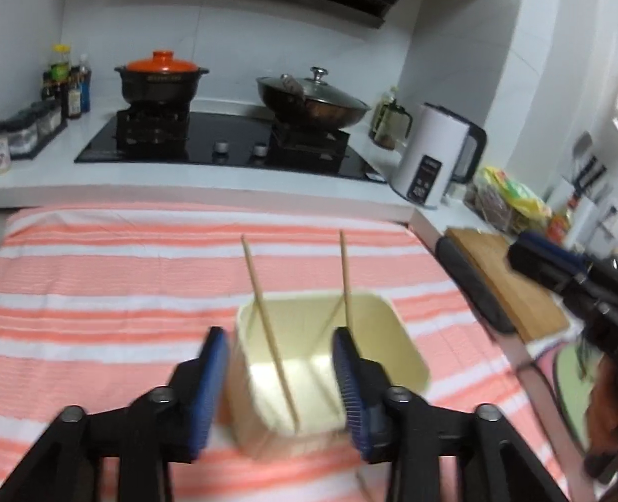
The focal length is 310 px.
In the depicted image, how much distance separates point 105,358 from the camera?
0.28 metres

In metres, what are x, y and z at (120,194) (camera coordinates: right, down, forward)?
(-0.334, -0.104, 0.477)

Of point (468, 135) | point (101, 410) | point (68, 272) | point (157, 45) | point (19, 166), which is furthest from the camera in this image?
point (157, 45)

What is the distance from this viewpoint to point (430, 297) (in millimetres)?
537

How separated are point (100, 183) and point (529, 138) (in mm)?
1140

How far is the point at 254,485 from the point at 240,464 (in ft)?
0.09

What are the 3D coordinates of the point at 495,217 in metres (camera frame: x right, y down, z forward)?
(0.531, -0.096, 0.766)

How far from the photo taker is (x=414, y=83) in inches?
39.33

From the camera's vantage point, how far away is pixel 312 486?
0.813 feet

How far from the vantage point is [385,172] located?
85.6 cm

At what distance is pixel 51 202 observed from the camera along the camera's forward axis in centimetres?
42.5

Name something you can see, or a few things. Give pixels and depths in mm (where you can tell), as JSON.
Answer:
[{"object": "orange-and-white striped cloth", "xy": [104, 306], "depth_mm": 338}, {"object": "white kettle", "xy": [436, 165], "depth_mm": 663}, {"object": "orange-lidded pot", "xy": [162, 80], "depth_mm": 572}, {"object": "cream container", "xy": [380, 326], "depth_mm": 312}, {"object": "lidded wok", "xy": [313, 100], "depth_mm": 658}, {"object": "wooden cutting board", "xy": [506, 276]}]

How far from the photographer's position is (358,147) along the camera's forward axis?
988 millimetres

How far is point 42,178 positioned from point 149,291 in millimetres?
355

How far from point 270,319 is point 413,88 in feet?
3.54

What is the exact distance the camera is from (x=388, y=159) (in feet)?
3.23

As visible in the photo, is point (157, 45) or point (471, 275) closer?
point (471, 275)

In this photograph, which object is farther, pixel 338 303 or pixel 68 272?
pixel 68 272
